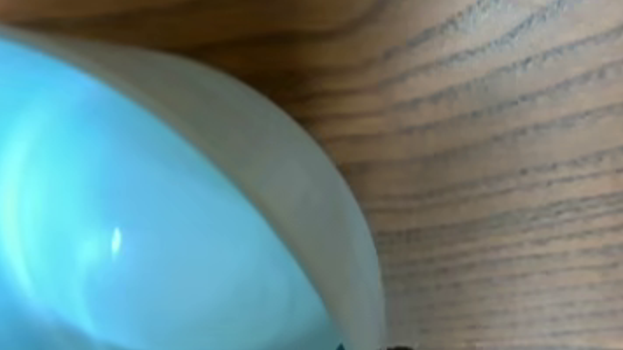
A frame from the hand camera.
The camera sees point (377, 107) at a depth of 15.1 centimetres.
The camera's distance to point (566, 167) comes out to 14.8 centimetres.
The depth of point (380, 298) is 16.4 centimetres.
From where the picture was taken, point (364, 21) is about 14.5 centimetres away.
The Euclidean distance from point (377, 107) to point (53, 237) measures 8.6 centimetres.
